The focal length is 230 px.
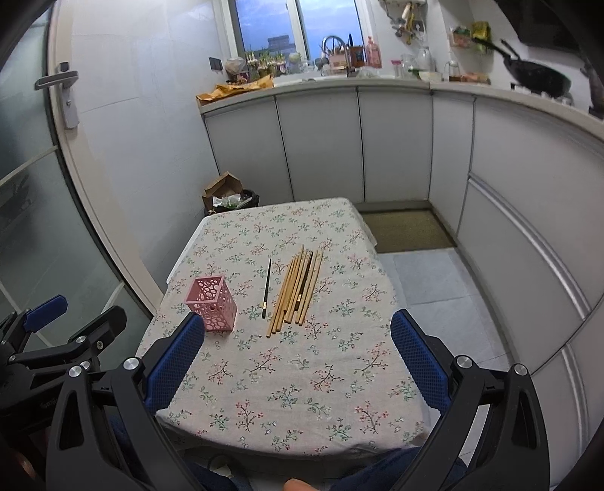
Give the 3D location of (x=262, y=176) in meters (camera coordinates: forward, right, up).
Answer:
(1.233, -0.194, 0.406)

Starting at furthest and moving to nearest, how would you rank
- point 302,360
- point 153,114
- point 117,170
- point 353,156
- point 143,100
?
1. point 353,156
2. point 153,114
3. point 143,100
4. point 117,170
5. point 302,360

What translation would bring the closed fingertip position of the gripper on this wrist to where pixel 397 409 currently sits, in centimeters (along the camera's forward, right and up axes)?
(14.8, 15.6, -21.4)

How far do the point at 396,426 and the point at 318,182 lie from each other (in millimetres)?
1168

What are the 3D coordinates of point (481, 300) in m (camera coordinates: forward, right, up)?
(0.713, 0.752, -0.205)

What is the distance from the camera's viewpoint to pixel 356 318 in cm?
44.2

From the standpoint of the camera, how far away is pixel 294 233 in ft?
2.36

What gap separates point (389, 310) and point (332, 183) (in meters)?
0.93

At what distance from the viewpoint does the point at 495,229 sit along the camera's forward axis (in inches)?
23.63

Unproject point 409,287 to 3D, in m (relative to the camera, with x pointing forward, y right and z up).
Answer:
(0.864, 0.457, -0.154)

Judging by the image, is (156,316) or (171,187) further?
(171,187)

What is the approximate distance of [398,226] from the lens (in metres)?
1.19

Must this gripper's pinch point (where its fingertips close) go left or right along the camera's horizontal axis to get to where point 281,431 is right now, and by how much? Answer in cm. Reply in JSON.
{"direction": "left", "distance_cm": 2.8}

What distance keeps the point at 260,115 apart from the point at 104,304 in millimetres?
1055

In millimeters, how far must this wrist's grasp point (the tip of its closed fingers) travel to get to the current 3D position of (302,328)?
344

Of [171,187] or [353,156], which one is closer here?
[171,187]

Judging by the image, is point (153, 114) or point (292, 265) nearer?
point (292, 265)

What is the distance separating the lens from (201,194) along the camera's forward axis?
106.0cm

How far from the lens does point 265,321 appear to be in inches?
18.82

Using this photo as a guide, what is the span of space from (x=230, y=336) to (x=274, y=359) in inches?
4.49

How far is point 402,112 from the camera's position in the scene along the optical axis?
93.6 cm

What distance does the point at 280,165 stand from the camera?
1189 mm

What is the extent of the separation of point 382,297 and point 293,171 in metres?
0.92

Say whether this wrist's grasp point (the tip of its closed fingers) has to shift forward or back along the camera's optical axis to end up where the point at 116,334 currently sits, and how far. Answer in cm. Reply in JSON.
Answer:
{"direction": "back", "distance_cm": 2.1}

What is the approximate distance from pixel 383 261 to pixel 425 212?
0.53m

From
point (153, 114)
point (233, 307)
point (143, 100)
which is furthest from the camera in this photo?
point (153, 114)

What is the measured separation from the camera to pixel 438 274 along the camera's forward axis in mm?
877
